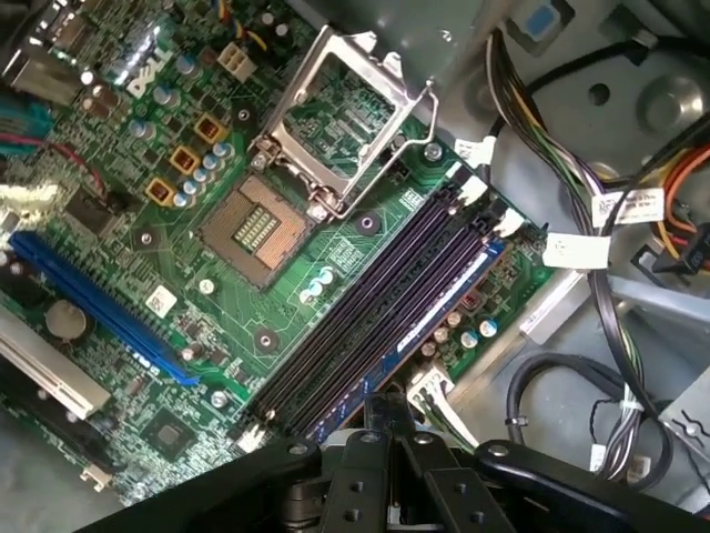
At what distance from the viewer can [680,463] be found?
0.216 m

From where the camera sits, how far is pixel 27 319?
21.8 cm

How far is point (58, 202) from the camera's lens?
0.210 m

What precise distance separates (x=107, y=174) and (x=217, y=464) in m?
0.153

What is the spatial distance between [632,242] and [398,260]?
0.110 meters

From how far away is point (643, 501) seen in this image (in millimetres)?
86

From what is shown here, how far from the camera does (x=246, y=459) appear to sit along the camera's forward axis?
0.320 feet

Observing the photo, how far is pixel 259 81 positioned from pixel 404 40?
76 mm

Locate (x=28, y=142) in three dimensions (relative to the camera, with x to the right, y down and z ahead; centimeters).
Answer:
(-15.2, -6.0, 20.2)

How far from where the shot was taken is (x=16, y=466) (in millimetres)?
211

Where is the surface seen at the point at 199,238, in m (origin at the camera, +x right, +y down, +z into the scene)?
(-0.073, -0.015, 0.204)

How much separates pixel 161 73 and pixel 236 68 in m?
0.039

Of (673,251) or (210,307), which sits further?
(210,307)

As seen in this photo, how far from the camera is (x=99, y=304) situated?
0.673 ft

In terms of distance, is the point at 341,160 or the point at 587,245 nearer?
the point at 587,245

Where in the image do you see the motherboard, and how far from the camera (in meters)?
(223, 279), 0.211 meters

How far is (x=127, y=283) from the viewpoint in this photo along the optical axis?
0.213 metres
